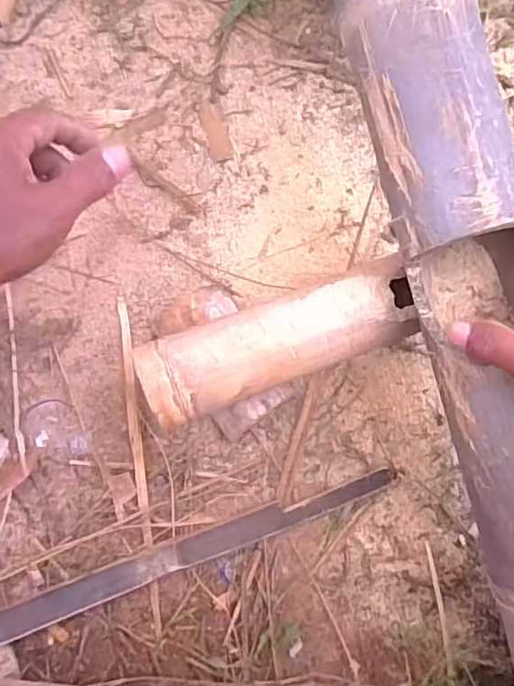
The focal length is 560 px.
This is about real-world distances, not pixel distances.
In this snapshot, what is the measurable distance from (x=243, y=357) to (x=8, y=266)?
177 millimetres

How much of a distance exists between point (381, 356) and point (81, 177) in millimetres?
325

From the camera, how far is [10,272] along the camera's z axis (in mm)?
310

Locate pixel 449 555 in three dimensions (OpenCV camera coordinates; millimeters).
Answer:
(175, 192, 497)

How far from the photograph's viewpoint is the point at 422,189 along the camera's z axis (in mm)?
370

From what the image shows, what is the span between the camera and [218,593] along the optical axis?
50.1 cm

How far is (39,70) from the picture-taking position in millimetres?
627

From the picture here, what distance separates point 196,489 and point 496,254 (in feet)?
1.090

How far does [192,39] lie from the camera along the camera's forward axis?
624mm

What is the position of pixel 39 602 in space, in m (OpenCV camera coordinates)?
(-0.193, 0.230, 0.511)

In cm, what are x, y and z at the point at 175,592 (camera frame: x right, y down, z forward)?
(-7.2, 22.3, 50.6)

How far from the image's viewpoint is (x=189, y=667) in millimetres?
489

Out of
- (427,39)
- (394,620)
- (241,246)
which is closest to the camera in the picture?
(427,39)

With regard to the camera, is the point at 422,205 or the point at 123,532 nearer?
the point at 422,205

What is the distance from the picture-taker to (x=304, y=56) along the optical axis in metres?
0.618

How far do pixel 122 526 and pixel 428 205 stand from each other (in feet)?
1.246

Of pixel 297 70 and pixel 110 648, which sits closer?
pixel 110 648

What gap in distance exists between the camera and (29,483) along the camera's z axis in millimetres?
530

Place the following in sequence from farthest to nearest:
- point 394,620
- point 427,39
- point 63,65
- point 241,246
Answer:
point 63,65
point 241,246
point 394,620
point 427,39

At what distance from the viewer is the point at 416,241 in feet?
1.248

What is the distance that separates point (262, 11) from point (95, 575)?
61.4 cm

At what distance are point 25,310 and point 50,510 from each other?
193mm
